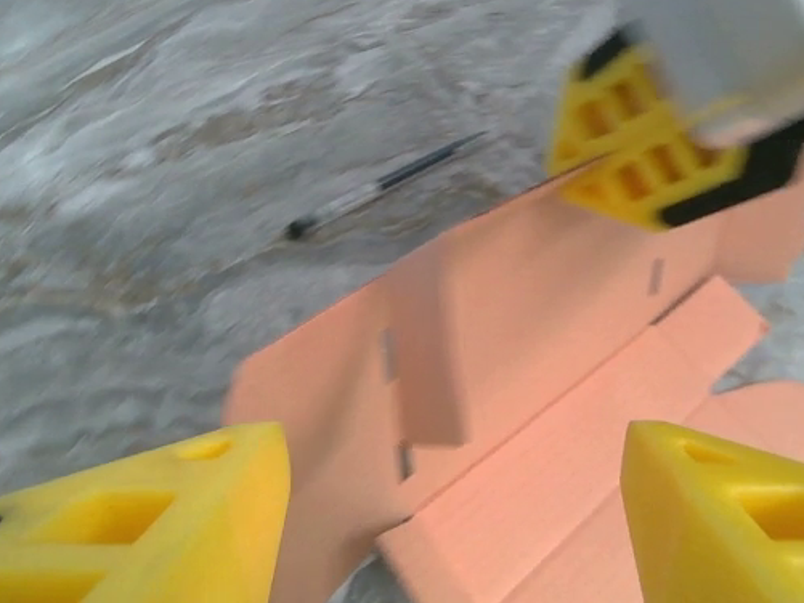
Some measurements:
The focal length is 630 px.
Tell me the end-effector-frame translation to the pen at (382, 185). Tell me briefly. You'd move 3.8 centimeters left, 5.7 centimeters down and 24.4 centimeters forward.
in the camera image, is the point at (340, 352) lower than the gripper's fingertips Nope.
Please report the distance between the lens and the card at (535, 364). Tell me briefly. Maybe 23.6 centimeters.
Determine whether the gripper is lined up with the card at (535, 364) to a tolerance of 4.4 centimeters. Nope
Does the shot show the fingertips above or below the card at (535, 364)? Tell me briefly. In the shot, the fingertips are below the card at (535, 364).
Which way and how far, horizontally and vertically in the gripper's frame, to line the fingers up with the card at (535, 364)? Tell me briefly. Shift 3.1 centimeters right and 7.9 centimeters down.
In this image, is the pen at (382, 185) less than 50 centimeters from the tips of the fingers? Yep
